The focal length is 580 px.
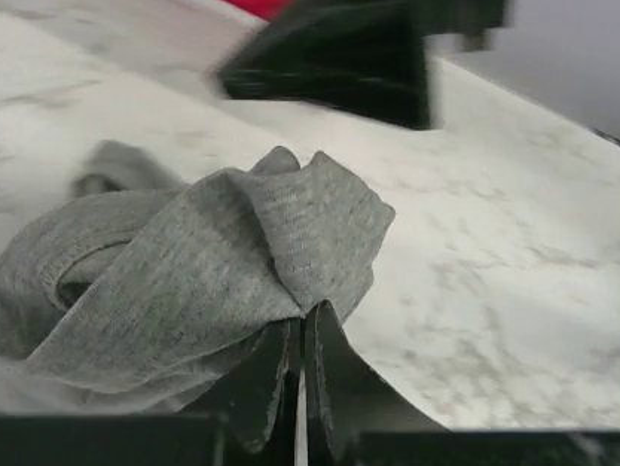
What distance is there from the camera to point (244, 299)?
13.5cm

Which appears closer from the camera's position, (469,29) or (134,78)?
(469,29)

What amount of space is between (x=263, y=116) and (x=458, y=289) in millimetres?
245

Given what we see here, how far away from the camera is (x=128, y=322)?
5.45 inches

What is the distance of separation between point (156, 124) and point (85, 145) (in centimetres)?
6.4

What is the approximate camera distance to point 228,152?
20.81 inches

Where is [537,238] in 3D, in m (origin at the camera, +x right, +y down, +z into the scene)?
(0.234, 0.006, 0.597)

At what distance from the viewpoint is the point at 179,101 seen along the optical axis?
1.759 ft

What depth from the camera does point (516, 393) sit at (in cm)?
51.2

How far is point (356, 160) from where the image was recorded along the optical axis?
0.569m

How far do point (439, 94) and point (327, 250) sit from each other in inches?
21.49

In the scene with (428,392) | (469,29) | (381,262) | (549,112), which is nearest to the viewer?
(469,29)

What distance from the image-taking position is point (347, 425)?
73mm

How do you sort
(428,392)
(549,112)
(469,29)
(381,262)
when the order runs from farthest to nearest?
1. (549,112)
2. (381,262)
3. (428,392)
4. (469,29)

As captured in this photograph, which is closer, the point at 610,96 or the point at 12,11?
the point at 12,11

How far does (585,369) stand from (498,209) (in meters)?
0.175

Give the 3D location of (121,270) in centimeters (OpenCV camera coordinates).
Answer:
(-4.4, 0.9, 13.6)

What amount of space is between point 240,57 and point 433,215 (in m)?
0.404

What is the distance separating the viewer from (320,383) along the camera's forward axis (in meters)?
0.091

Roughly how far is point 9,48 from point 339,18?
1.465 ft

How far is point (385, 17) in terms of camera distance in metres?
0.166

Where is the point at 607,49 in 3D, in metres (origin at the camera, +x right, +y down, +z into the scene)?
(0.344, -0.212, 0.671)

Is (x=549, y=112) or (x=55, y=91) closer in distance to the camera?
(x=55, y=91)
